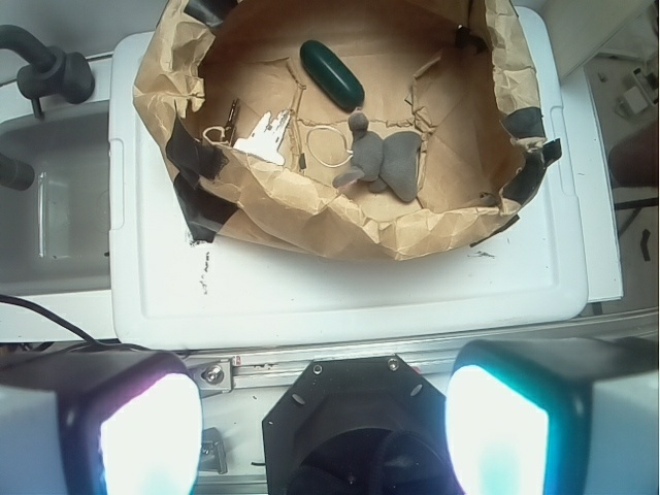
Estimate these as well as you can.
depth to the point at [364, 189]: 13.2in
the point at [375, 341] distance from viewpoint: 14.7in
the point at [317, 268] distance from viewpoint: 14.6in
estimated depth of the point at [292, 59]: 13.8in
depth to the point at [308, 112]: 13.7in
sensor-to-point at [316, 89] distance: 13.8in
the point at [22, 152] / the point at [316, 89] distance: 16.1in
